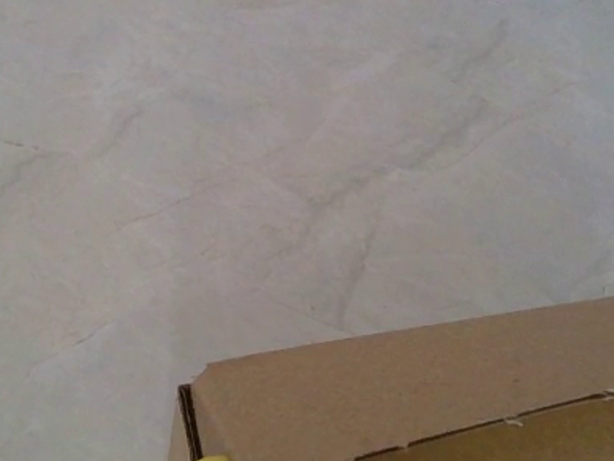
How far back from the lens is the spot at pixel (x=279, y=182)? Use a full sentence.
From where the picture was taken, the spot at pixel (x=279, y=182) is about 33.0cm away.
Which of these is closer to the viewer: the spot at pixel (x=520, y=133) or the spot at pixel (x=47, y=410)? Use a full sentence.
Comparing the spot at pixel (x=520, y=133) with the spot at pixel (x=47, y=410), the nearer to the camera is the spot at pixel (x=47, y=410).
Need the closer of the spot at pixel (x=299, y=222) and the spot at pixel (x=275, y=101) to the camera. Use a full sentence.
Between the spot at pixel (x=299, y=222) and the spot at pixel (x=275, y=101), the one that comes first in depth is the spot at pixel (x=299, y=222).
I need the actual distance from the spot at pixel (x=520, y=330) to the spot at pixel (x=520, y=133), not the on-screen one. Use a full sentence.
Measured in 3D, the distance from the spot at pixel (x=520, y=330) to the spot at pixel (x=520, y=133) is 29.7cm.
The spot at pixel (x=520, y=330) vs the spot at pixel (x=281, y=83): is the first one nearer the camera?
yes
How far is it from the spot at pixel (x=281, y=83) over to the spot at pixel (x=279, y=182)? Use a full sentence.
The direct distance between the spot at pixel (x=281, y=83) and the spot at pixel (x=279, y=182) works out to 7.7cm.
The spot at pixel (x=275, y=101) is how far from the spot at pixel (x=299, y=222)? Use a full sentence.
The distance from the spot at pixel (x=299, y=222) to the spot at pixel (x=275, y=101) is 8.7cm.
